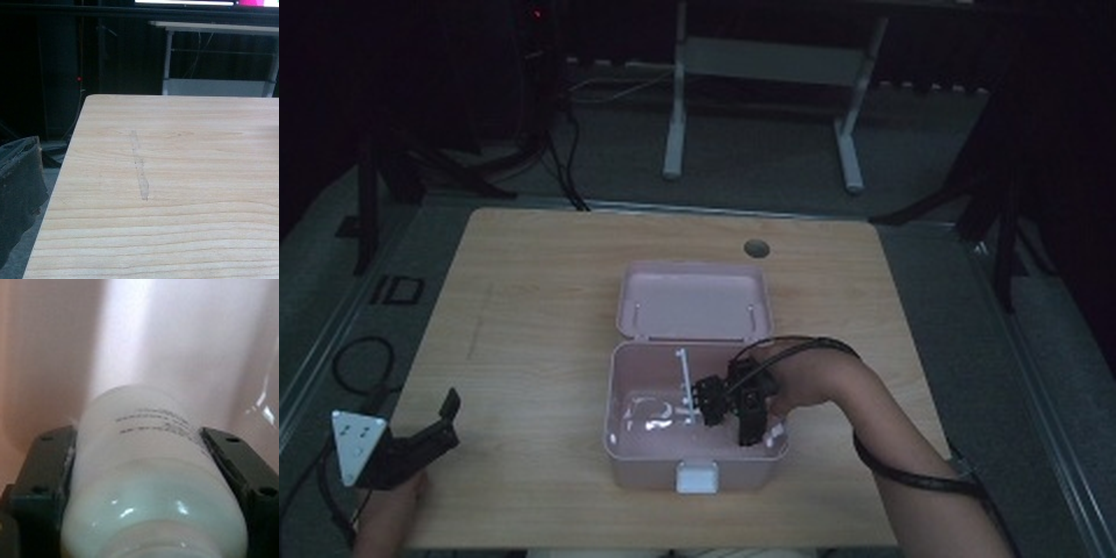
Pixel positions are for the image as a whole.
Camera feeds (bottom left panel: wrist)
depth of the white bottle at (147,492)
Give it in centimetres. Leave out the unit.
6.8
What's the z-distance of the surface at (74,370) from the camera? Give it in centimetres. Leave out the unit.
16.6
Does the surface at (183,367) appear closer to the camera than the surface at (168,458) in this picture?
No
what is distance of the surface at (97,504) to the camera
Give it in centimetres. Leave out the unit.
6.9
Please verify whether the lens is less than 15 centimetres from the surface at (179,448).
Yes
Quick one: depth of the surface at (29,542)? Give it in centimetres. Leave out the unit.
7.4
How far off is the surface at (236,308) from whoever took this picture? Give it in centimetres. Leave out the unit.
16.1
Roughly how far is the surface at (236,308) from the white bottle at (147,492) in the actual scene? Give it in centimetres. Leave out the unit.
11.2
